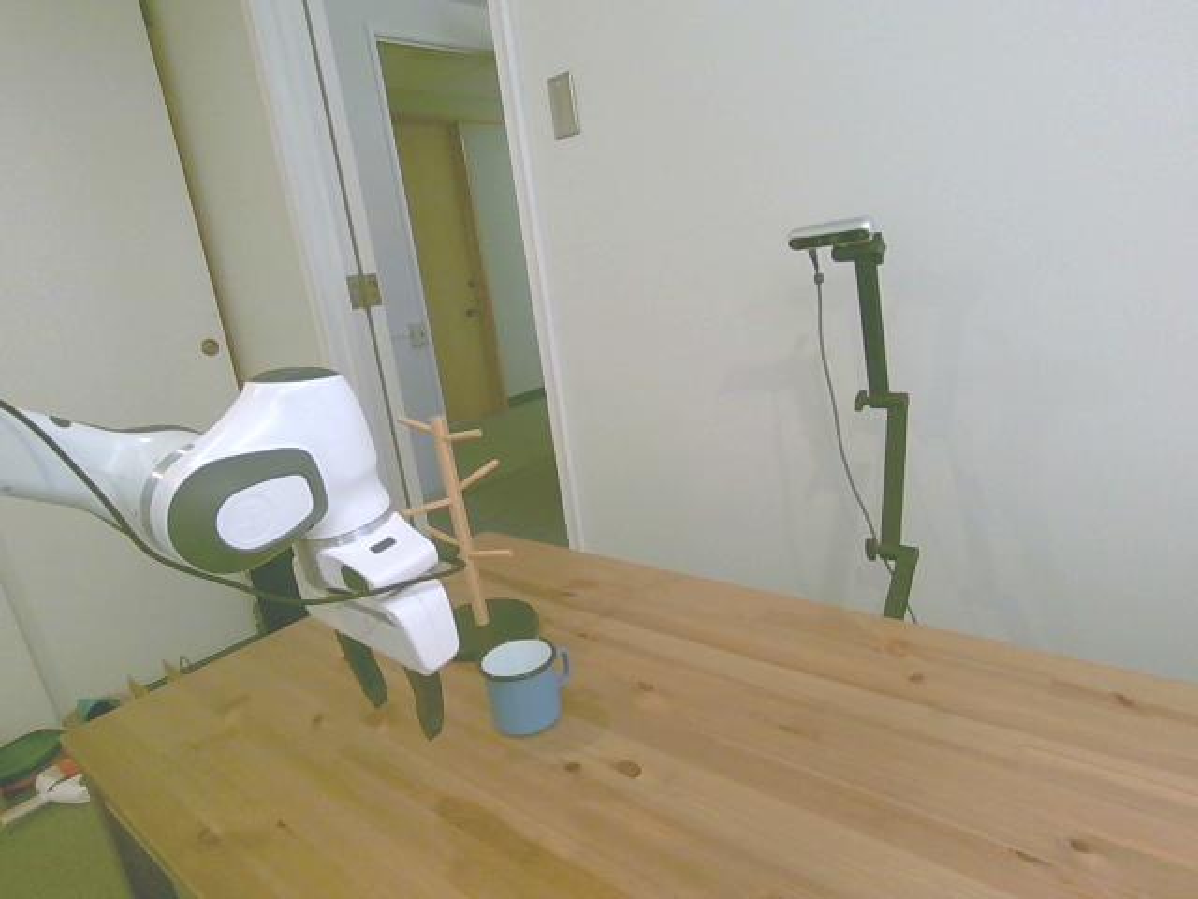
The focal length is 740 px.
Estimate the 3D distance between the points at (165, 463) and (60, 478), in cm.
7.8
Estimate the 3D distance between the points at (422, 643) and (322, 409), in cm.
20.1
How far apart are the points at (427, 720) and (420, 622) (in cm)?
12.9
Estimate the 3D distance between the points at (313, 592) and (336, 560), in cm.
12.8
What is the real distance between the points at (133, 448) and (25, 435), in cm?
7.2
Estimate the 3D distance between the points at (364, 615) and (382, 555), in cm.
8.0
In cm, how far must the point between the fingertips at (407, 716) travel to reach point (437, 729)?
4.8
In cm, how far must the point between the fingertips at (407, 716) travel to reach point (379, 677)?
4.9
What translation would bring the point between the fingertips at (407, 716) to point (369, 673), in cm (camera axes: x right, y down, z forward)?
-3.9, -3.8, 1.0
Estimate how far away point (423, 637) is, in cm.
59.2
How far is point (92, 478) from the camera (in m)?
0.55
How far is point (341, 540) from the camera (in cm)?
59.7
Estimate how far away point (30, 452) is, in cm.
51.5
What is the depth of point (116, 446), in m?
0.57
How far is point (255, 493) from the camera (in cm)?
51.9
